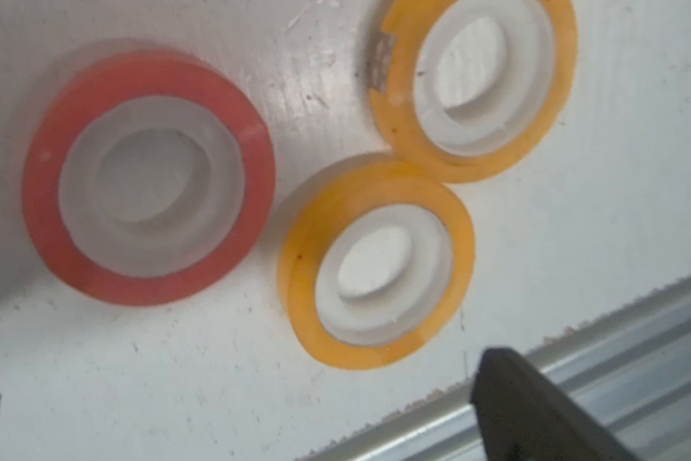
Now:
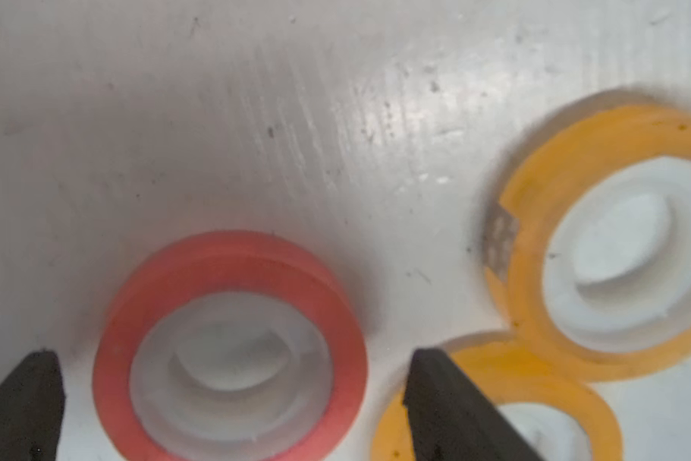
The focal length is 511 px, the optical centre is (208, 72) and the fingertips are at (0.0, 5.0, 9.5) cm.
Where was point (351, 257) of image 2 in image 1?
[259, 76]
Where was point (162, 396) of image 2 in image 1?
[90, 210]
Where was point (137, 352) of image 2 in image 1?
[66, 159]
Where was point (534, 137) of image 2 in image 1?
out of view
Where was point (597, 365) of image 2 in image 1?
[455, 168]
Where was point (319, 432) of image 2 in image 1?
[234, 236]
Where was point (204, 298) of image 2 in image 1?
[129, 102]
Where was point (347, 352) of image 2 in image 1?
[257, 154]
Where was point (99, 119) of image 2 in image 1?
out of view
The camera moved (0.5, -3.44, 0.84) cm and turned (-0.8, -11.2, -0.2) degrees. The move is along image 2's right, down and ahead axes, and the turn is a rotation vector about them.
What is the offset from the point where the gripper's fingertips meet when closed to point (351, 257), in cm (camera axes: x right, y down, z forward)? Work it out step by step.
Same point in image 1: (259, 76)
Lens distortion: small
Corrected for the turn = (259, 76) rotated by (0.8, 11.2, 0.2) degrees = (363, 69)
Disparity in y = 69 - 257 = -188 px
Pixels from centre = 69 - 72 = -3 px
Depth = (focal length * move down - pixels from centre * move ahead) / disparity = (511 * (-3.44) - (-3) * 0.84) / (-188) = (-1757.84 - (-2.52)) / (-188) = -1755.32 / (-188) = 9.3 cm
Right of the camera ~ 2.6 cm
Down from the camera ~ 3.1 cm
From the fingertips = (right, down, depth) - fingertips = (2.6, 3.1, 9.3) - (0.0, 5.0, 9.5) = (2.6, -1.9, -0.2) cm
Between the fingers? maybe
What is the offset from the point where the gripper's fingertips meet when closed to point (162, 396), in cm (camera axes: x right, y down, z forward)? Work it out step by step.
Same point in image 1: (90, 210)
Lens distortion: small
Corrected for the turn = (90, 210) rotated by (0.8, 11.2, 0.2) degrees = (192, 199)
Disparity in y = 199 - 396 = -197 px
Pixels from centre = 199 - 72 = 127 px
Depth = (focal length * move down - pixels from centre * move ahead) / disparity = (511 * (-3.44) - 127 * 0.84) / (-197) = (-1757.84 - 106.68) / (-197) = -1864.52 / (-197) = 9.5 cm
Right of the camera ~ -0.9 cm
Down from the camera ~ 5.6 cm
From the fingertips = (right, down, depth) - fingertips = (-0.9, 5.6, 9.5) - (0.0, 5.0, 9.5) = (-0.9, 0.6, 0.0) cm
Between the fingers? yes
